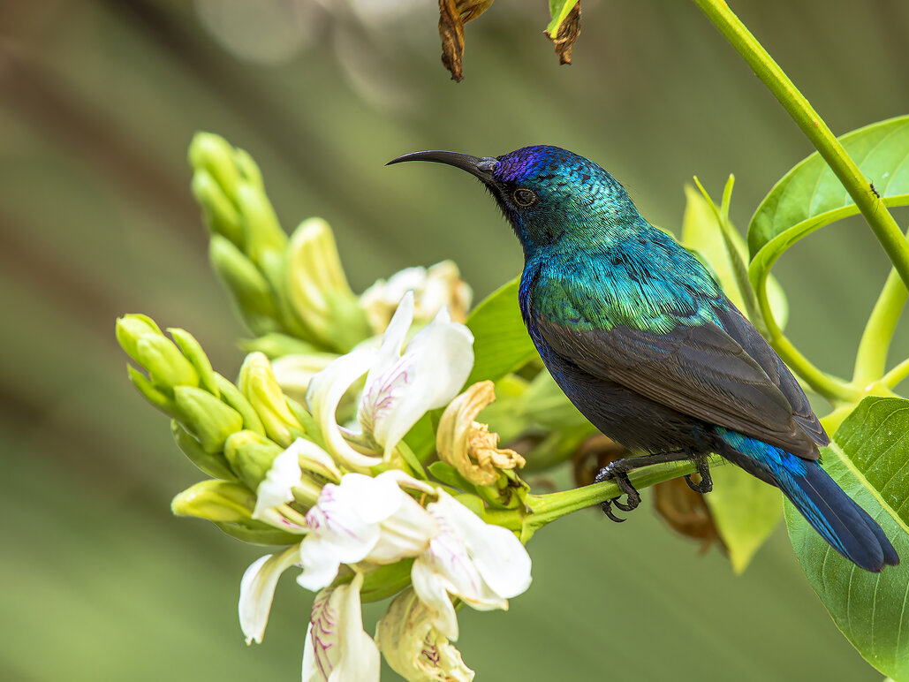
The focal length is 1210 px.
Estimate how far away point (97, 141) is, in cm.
32.2
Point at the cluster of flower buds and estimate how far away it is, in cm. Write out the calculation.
Pixel: (272, 260)
Edge pixels: (192, 141), (336, 352)
Size in the image = √((336 - 192)² + (352 - 141)²) = 255 px
Real size ≈ 5.0 cm
Distance = focal length · real size / size in the image = 1210 · 5.0 / 255 = 23.7 cm
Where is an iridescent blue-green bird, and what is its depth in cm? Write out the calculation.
Pixel: (658, 342)
Edge pixels: (467, 155), (874, 571)
Size in the image = √((874 - 467)² + (571 - 155)²) = 582 px
Real size ≈ 10.0 cm
Distance = focal length · real size / size in the image = 1210 · 10.0 / 582 = 20.8 cm
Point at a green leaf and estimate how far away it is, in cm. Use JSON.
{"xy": [885, 164], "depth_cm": 18.5}
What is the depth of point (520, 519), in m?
0.164
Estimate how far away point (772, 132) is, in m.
0.321
